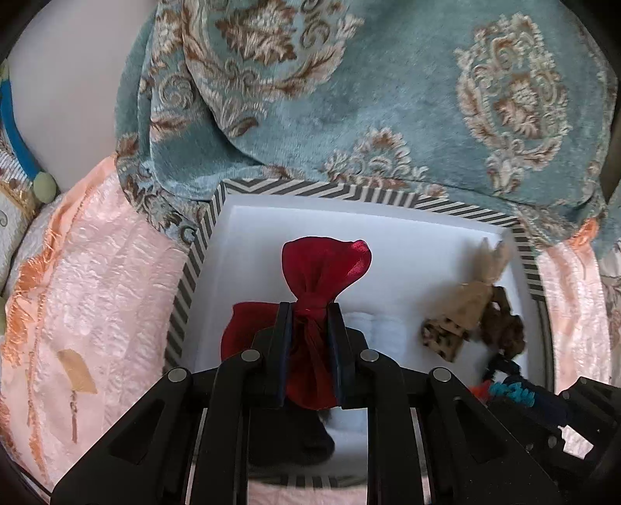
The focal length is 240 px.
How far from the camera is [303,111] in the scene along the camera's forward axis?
20.4 cm

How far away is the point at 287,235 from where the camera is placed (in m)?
0.210

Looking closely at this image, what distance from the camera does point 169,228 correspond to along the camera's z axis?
0.207 meters

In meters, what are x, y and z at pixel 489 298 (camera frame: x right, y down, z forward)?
(0.150, 0.036, 0.153)

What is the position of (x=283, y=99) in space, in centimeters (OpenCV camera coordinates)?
(-2.3, -15.1, 19.8)

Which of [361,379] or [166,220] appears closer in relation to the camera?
[361,379]

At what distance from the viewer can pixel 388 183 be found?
211 mm

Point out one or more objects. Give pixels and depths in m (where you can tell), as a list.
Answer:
- red satin bow (322, 268): 0.128 m
- white box (408, 229): 0.218 m
- pink textured bedspread (101, 295)
- teal floral blanket (388, 97): 0.186 m

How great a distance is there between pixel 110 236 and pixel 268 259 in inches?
7.64

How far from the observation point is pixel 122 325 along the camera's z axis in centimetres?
16.1

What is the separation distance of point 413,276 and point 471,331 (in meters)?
0.073

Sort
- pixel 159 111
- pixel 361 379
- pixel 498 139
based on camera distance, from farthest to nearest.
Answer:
pixel 498 139
pixel 159 111
pixel 361 379

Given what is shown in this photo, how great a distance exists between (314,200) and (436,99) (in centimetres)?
16.5

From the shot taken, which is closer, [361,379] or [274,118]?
[361,379]

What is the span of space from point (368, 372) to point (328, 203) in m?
0.169

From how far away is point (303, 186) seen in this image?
0.667ft

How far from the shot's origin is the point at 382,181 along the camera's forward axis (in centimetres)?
21.2

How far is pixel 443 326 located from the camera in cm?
15.1
